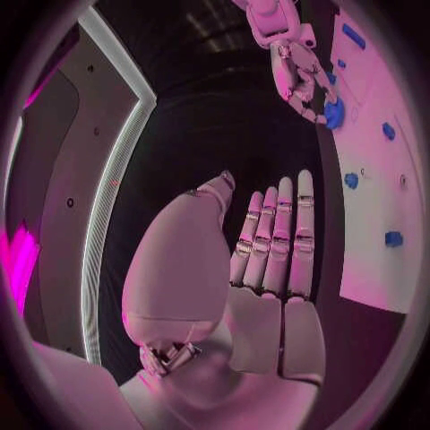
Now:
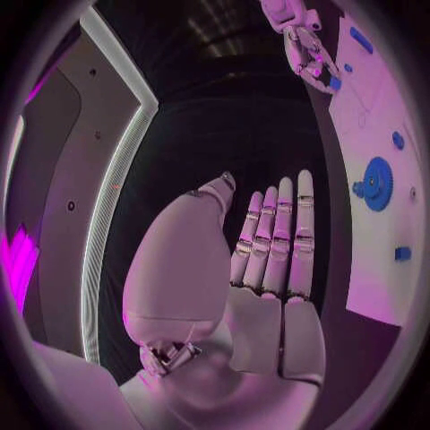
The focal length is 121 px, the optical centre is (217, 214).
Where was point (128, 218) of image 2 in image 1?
[127, 213]
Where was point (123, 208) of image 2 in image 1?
[122, 203]
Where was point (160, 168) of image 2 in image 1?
[159, 163]
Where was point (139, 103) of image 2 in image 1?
[137, 98]
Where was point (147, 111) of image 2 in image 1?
[145, 106]
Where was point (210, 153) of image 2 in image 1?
[209, 148]
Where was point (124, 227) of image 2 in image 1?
[123, 223]
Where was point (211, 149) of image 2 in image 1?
[210, 144]
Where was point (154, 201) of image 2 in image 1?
[153, 195]
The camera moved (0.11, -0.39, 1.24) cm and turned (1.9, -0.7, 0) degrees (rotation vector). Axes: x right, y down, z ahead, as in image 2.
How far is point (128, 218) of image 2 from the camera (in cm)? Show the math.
In image 1: (127, 213)
Lens distortion: too large to triangulate
Estimated depth ≈ 90.8 cm
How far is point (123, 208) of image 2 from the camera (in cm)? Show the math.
In image 1: (122, 203)
Lens distortion: too large to triangulate
Estimated depth ≈ 99.1 cm
